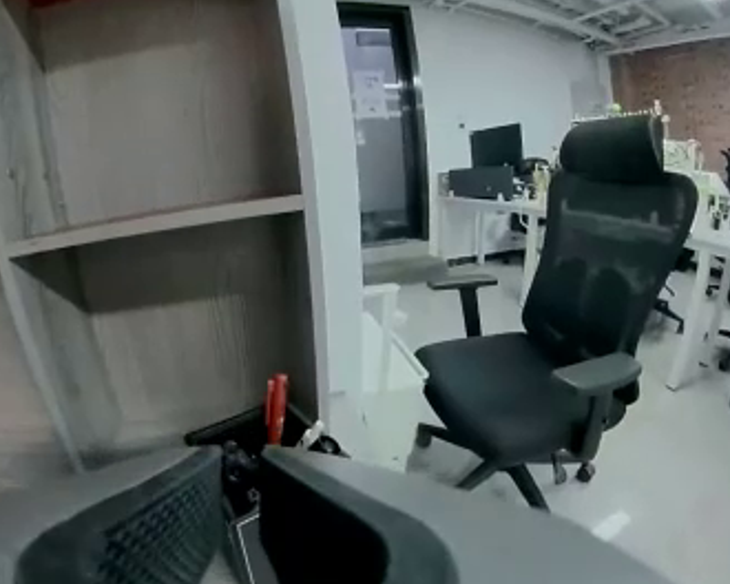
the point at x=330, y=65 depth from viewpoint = 0.343 m.
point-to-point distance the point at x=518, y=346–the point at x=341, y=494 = 1.205 m.
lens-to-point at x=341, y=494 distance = 0.072 m.
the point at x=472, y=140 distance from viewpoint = 3.040 m.
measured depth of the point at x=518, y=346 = 1.151 m.
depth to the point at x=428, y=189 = 3.398 m.
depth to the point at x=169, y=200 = 0.311 m.
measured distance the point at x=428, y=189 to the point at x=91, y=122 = 3.383 m.
